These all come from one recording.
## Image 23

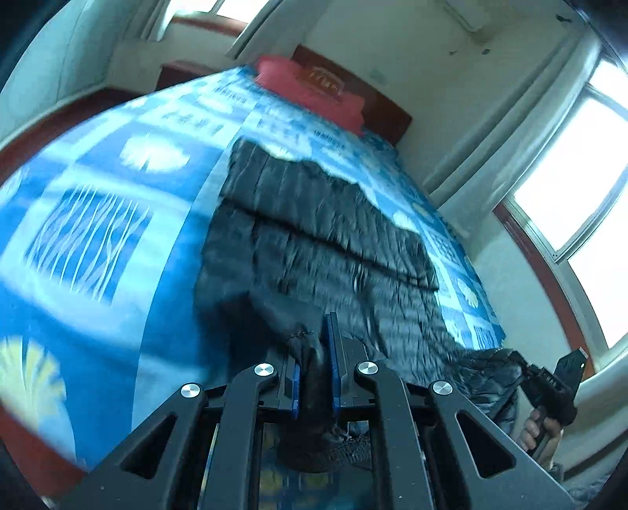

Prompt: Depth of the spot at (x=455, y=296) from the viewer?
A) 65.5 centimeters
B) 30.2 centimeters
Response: A) 65.5 centimeters

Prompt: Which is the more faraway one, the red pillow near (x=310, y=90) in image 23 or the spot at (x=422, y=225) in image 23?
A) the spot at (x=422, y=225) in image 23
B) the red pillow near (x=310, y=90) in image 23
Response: B) the red pillow near (x=310, y=90) in image 23

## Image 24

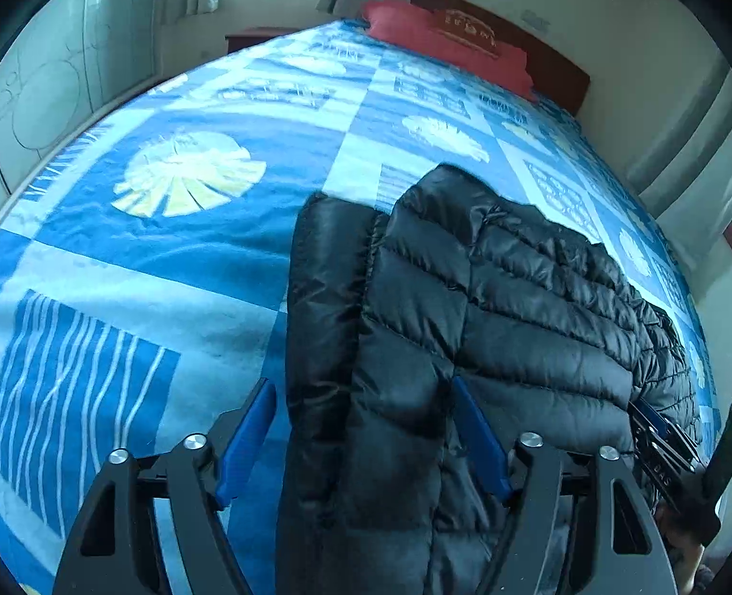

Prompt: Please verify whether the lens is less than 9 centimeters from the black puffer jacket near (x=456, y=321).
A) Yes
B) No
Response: B) No

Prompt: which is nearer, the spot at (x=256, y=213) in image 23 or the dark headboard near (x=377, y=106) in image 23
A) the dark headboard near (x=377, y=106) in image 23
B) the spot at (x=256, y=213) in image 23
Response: B) the spot at (x=256, y=213) in image 23

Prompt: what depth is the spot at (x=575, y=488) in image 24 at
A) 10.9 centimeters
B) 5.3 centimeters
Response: B) 5.3 centimeters

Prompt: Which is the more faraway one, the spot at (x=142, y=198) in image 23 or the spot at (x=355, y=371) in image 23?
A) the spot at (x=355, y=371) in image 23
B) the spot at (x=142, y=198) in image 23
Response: B) the spot at (x=142, y=198) in image 23

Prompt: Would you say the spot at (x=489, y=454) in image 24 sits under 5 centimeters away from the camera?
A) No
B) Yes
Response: A) No

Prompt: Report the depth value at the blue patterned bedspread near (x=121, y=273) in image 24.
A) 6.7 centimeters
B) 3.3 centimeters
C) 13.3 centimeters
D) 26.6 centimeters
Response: C) 13.3 centimeters

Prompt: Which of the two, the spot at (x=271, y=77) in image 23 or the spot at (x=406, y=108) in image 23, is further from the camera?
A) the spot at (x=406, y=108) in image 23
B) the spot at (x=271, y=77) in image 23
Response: A) the spot at (x=406, y=108) in image 23

